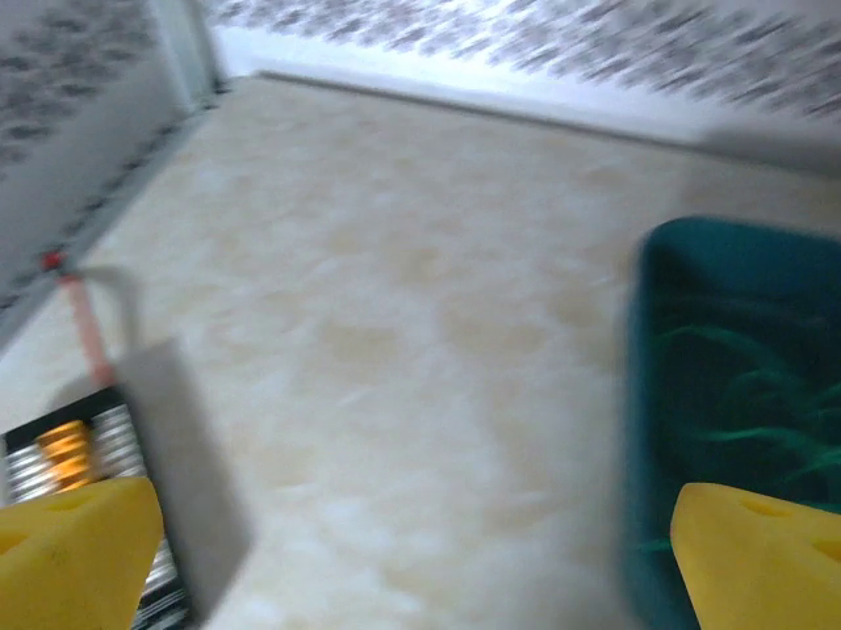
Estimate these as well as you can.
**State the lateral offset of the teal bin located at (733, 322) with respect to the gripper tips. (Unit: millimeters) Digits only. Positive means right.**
212

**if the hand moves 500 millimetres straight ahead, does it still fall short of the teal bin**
no

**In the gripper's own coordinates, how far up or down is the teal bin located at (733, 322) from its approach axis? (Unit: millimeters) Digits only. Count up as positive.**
-80

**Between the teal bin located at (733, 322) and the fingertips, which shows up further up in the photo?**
the teal bin located at (733, 322)

